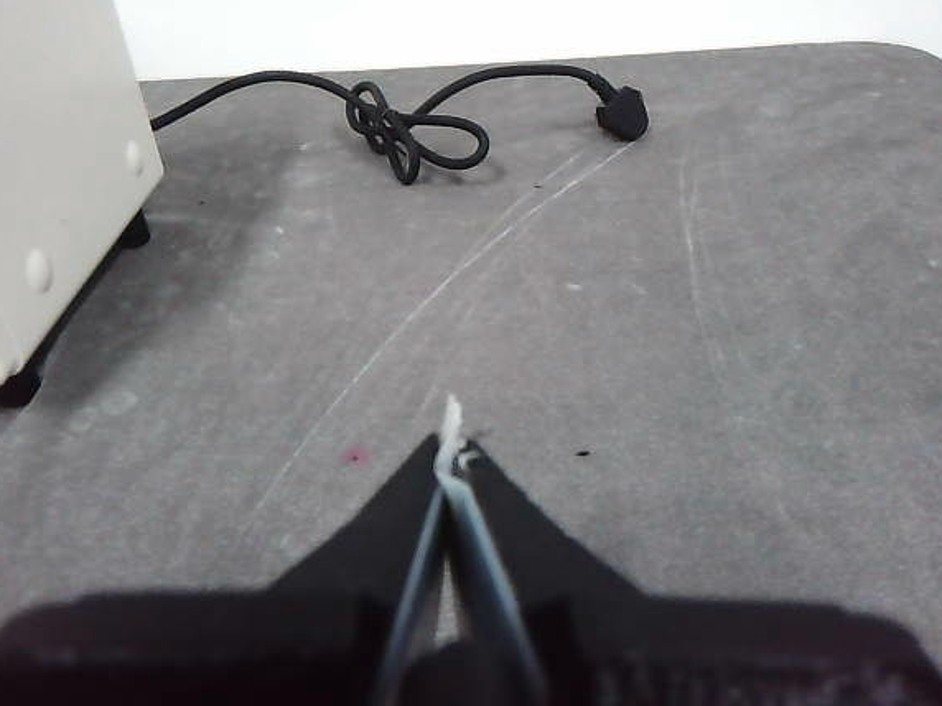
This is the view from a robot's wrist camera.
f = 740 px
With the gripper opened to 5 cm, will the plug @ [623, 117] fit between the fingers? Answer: Yes.
